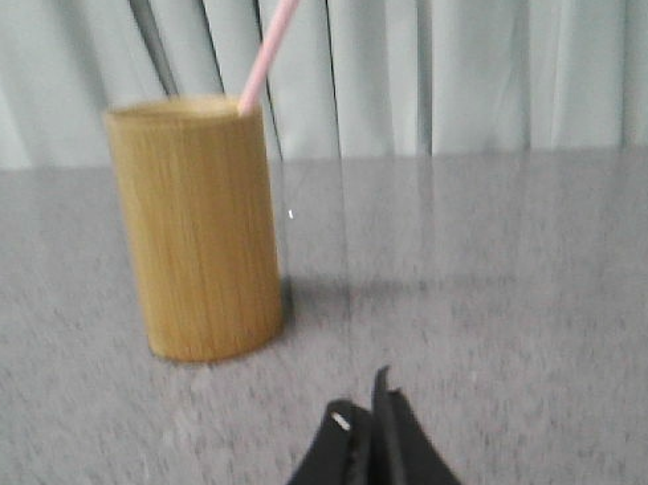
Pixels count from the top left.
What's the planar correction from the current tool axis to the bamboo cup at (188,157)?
Left 0.086 metres, up 0.010 metres
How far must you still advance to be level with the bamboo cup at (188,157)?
Roughly 0.219 metres
